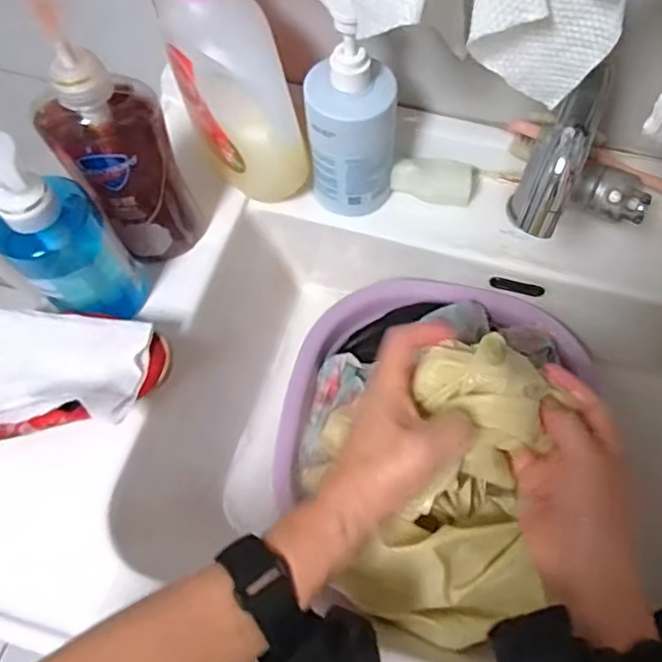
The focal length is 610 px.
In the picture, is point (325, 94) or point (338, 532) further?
point (325, 94)

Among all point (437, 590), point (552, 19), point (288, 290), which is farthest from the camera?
point (288, 290)

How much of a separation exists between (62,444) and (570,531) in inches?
16.38

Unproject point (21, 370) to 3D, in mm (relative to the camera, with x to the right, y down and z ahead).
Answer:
(-224, 25, 471)

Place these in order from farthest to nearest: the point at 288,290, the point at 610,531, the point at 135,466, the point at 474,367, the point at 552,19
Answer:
the point at 288,290, the point at 135,466, the point at 474,367, the point at 610,531, the point at 552,19

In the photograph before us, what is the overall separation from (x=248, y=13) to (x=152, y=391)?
0.300 metres

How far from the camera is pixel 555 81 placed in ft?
1.068

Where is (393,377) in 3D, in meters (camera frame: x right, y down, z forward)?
(0.040, 0.026, 0.377)

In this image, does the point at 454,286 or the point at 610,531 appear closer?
the point at 610,531

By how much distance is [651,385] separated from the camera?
2.123ft

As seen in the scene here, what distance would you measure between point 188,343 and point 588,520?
330 millimetres

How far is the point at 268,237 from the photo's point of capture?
1.940 ft

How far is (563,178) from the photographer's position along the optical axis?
13.77 inches

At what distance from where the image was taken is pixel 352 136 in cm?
46.8

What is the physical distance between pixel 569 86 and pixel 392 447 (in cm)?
23.0

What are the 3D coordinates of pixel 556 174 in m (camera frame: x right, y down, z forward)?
(0.138, -0.096, 0.350)

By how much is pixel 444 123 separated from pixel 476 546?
36.8 centimetres

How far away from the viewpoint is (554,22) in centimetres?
30.2

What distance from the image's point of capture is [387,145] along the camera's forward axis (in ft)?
1.632

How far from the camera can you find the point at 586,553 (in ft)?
1.118

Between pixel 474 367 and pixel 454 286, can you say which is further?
pixel 454 286

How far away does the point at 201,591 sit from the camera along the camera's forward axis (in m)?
0.319

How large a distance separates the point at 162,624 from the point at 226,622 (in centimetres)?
3.0
